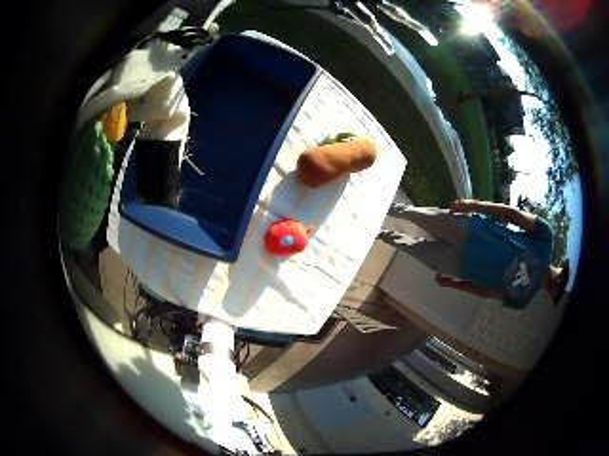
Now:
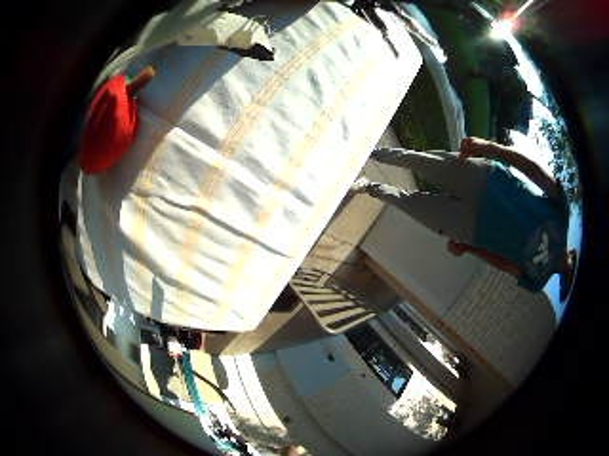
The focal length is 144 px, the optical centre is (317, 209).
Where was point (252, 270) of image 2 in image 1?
[327, 291]
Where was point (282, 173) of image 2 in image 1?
[343, 251]
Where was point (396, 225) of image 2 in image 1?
[410, 263]
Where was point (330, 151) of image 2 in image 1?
[359, 239]
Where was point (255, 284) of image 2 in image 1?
[327, 299]
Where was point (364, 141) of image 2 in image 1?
[373, 231]
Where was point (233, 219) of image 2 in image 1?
[326, 269]
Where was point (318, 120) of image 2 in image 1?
[355, 229]
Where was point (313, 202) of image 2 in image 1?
[353, 260]
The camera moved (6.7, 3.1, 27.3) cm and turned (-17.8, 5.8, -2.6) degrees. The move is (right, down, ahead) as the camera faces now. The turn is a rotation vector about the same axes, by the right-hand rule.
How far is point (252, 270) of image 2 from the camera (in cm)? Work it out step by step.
In image 1: (327, 291)
Lens distortion: too large to triangulate
Estimated depth ~ 17.3 cm
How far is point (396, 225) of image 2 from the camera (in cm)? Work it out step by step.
In image 1: (410, 263)
Lens distortion: too large to triangulate
Estimated depth ~ 145.0 cm
